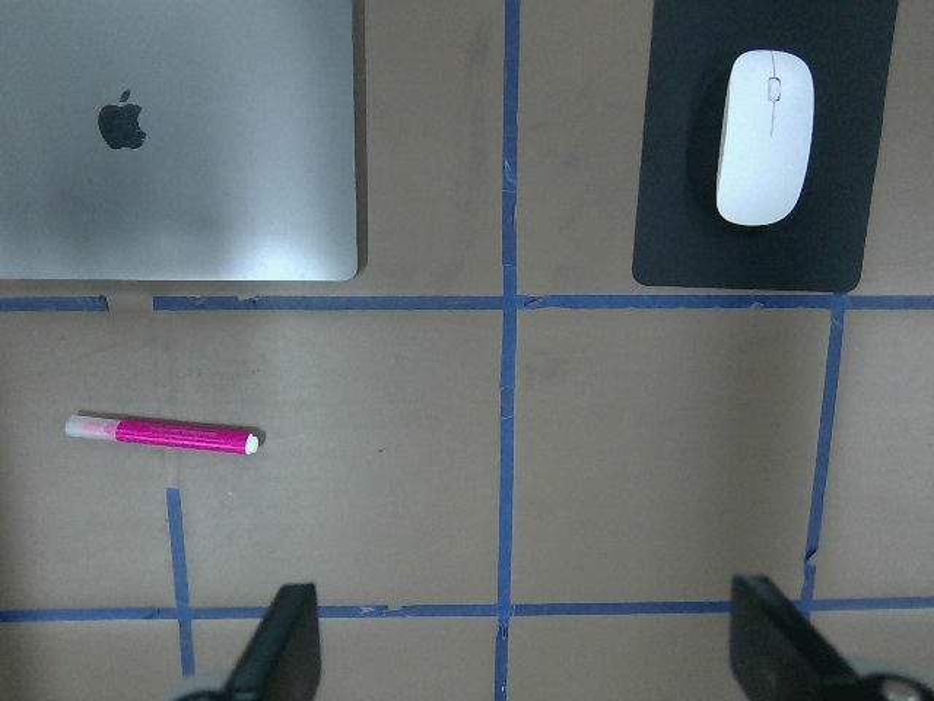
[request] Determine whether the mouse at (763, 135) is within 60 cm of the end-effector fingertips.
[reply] Yes
